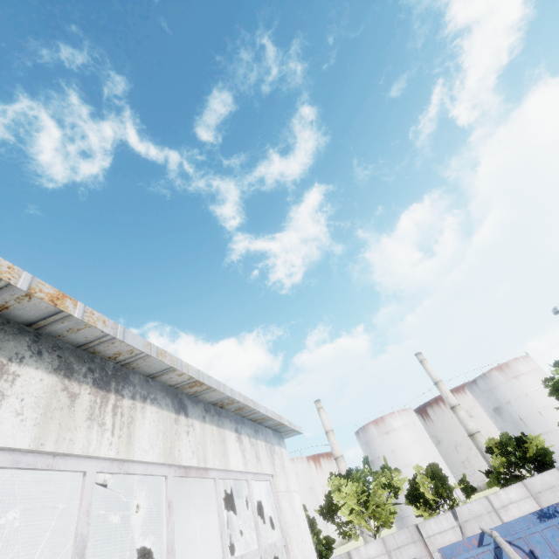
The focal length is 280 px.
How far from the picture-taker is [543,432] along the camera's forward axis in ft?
149

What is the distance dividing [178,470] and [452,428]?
99811 millimetres

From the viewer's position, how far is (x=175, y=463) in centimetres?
344

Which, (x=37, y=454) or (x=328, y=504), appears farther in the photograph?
(x=328, y=504)

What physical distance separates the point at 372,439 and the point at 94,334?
203 feet

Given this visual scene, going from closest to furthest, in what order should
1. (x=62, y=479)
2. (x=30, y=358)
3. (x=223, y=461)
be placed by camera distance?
(x=30, y=358), (x=223, y=461), (x=62, y=479)

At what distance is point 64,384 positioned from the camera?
259cm

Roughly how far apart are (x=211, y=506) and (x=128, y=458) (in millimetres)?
5735

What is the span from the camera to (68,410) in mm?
2512

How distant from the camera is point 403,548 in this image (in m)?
22.7

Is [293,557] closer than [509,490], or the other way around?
[293,557]

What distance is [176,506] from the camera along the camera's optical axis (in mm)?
7348

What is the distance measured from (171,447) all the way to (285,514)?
358 centimetres

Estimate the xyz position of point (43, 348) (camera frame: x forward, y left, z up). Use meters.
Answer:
(2.56, 2.16, -0.64)

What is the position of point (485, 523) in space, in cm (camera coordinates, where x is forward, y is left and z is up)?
(2191, -1612, -1913)

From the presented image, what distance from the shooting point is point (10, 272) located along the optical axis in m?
2.17

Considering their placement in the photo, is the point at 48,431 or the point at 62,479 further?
the point at 62,479

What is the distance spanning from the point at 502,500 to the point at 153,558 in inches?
1105

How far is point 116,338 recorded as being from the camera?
291cm

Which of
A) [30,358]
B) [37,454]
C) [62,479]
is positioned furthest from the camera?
[62,479]

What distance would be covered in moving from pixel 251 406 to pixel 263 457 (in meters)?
1.35

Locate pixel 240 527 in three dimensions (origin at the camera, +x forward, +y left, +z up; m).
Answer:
(6.59, 0.92, -5.86)

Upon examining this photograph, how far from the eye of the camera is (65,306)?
250cm
